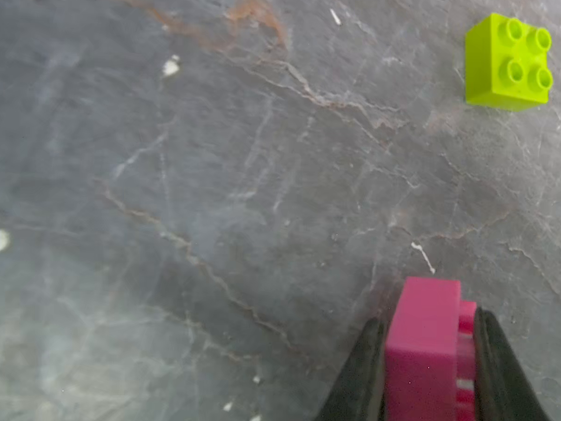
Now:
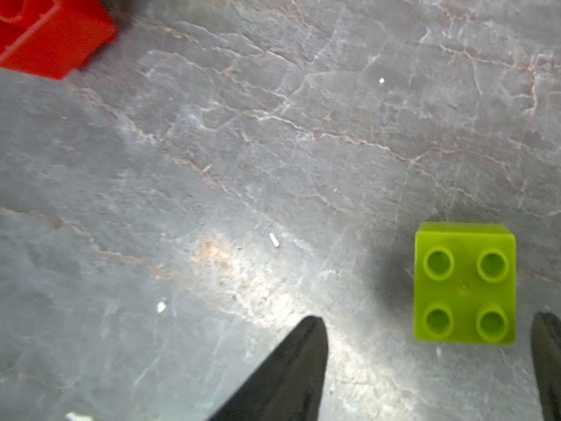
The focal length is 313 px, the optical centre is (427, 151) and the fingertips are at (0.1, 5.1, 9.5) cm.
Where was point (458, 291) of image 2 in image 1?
[526, 53]
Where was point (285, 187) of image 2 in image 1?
out of view
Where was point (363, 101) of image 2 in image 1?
out of view
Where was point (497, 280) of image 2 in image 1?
[546, 50]
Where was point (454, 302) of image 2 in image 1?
[524, 60]
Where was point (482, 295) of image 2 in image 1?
[538, 59]
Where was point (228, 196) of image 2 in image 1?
out of view
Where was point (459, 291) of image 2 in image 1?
[527, 53]
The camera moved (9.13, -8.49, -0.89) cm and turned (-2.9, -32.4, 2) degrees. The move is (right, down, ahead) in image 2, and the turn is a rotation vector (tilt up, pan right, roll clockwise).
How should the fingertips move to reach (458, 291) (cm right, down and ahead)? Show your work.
Match in image 1: (526, 53)
Lens distortion: small
Without the rotation = (526, 53) rotated by (2.9, 32.4, -2) degrees = (799, -27)
Disparity in x = 799 - 458 = 341 px
Pixels from centre = 799 - 427 = 372 px
Depth = (focal length * move right - pixels from centre * move ahead) / disparity = (313 * 9.13 - 372 * (-0.89)) / 341 = (2857.69 - (-331.08)) / 341 = 3188.77 / 341 = 9.4 cm
Right of the camera ~ 0.9 cm
Down from the camera ~ 3.9 cm
Offset = (right, down, depth) - fingertips = (0.9, 3.9, 9.4) - (0.1, 5.1, 9.5) = (0.8, -1.2, -0.1) cm
Between the fingers? maybe
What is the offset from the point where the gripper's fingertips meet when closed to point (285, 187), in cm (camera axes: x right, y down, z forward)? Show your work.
Match in image 1: out of view, so can't triangulate
Depth ~ 12.3 cm
Right of the camera = (x - centre x) * depth / focal length = (285 - 427) * 12.3 / 313 = -5.6 cm
Down from the camera = (y - centre y) * depth / focal length = (187 - 151) * 12.3 / 313 = 1.4 cm
Offset = (right, down, depth) - fingertips = (-5.6, 1.4, 12.3) - (0.1, 5.1, 9.5) = (-5.7, -3.7, 2.8) cm
Between the fingers? no
